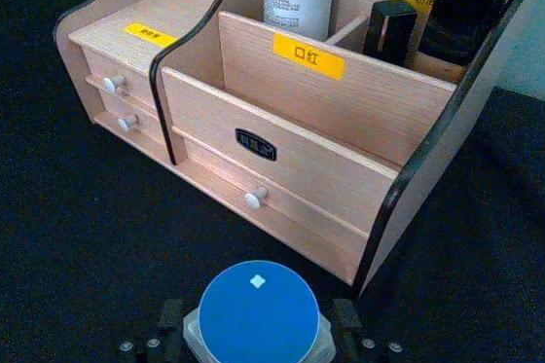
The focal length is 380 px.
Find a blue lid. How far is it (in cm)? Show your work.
Pixel: (258, 308)
Edge pixels: (199, 319), (318, 319)
Apparent size = 318 - 199 = 119 px
True size: about 5.1 cm
Depth = focal length * true size / apparent size = 380 * 5.1 / 119 = 16.3 cm
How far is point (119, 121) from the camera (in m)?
0.313
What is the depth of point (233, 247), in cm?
25.8
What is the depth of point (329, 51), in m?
0.217
